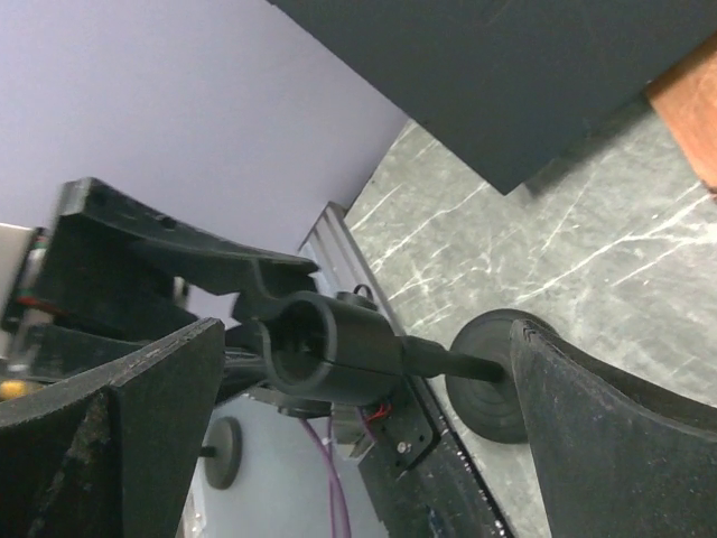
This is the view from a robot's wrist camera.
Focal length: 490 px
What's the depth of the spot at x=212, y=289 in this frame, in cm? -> roughly 28.6 centimetres
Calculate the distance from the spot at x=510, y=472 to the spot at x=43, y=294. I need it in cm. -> roughly 34.8 centimetres
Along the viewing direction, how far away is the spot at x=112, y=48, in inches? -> roughly 20.8 inches
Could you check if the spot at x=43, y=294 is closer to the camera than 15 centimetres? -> no
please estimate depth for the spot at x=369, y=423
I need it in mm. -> roughly 518 millimetres
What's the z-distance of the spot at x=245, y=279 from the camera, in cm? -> roughly 26.4 centimetres
